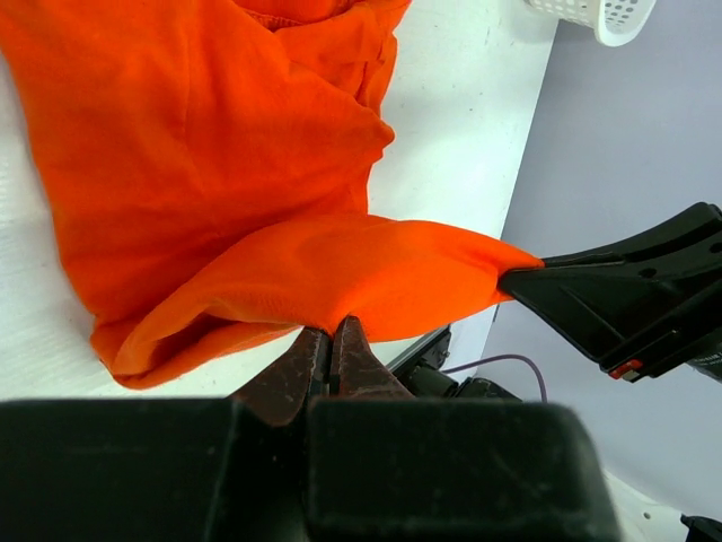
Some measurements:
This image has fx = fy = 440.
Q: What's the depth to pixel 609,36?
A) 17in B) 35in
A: A) 17in
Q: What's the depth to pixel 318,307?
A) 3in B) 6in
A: B) 6in
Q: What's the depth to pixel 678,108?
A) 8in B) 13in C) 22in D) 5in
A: C) 22in
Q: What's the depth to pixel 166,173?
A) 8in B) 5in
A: A) 8in
